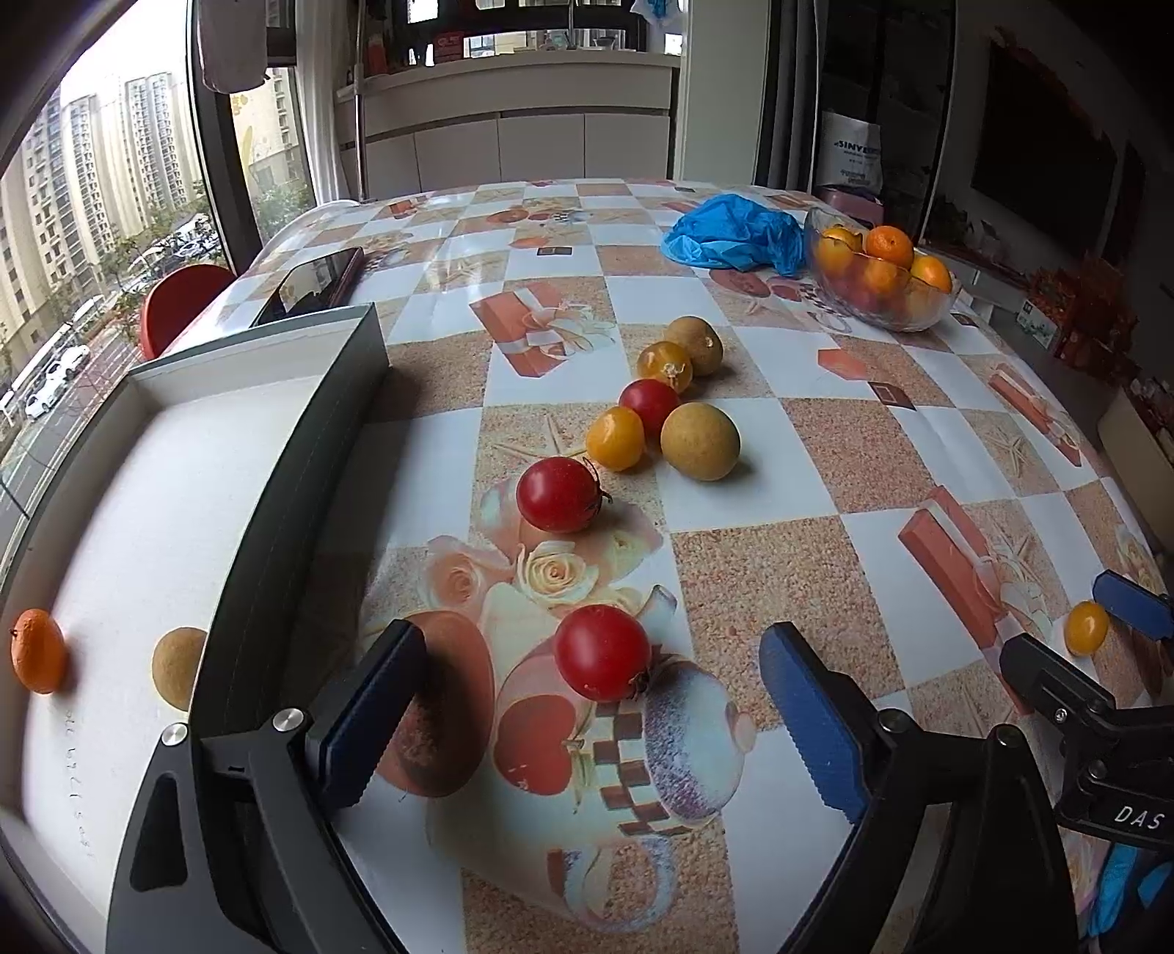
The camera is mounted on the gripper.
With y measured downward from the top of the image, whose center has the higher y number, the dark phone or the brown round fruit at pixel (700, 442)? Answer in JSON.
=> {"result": "the brown round fruit"}
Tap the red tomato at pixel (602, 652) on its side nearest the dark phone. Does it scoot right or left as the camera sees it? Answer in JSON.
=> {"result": "right"}
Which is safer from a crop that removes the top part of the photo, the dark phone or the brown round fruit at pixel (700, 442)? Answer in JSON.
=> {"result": "the brown round fruit"}
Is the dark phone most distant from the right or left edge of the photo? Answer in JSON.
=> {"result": "right"}
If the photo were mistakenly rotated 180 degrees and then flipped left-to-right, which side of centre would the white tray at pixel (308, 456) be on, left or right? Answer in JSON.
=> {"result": "left"}
